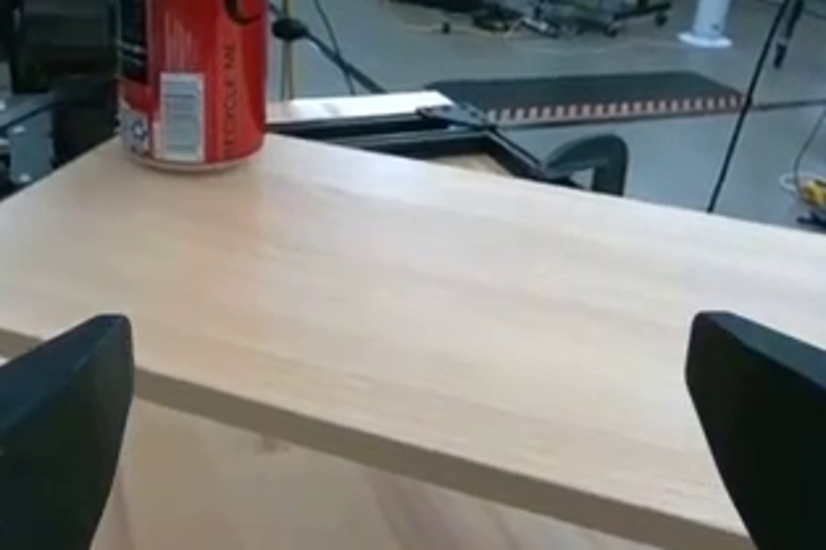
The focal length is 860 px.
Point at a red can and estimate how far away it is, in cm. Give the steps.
Pixel: (188, 17)
Opposite edges: (120, 18), (267, 22)
Apparent size = √((267 - 120)² + (22 - 18)²) = 147 px
True size ≈ 6.2 cm
Depth = focal length × true size / apparent size = 860 × 6.2 / 147 = 36.3 cm
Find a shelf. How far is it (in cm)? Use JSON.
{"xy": [506, 298], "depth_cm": 30.7}
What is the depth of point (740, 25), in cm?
465.5
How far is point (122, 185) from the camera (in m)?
0.371
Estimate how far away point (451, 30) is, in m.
4.373
